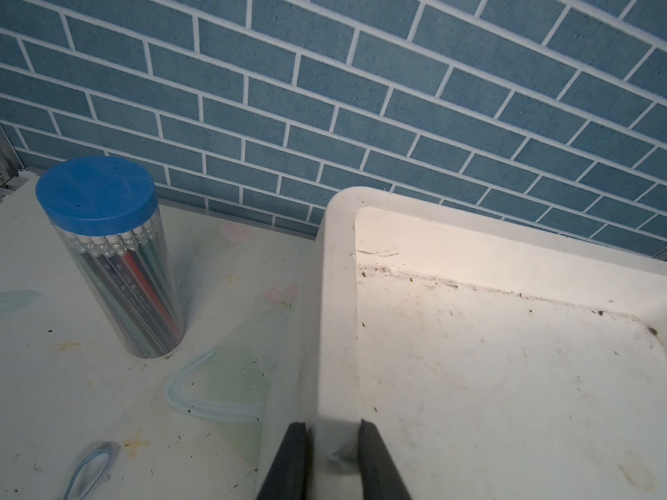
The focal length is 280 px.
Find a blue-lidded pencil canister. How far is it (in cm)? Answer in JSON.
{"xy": [96, 193], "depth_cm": 19.5}
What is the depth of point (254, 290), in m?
0.414
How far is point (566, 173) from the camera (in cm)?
42.7
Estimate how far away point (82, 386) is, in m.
0.293
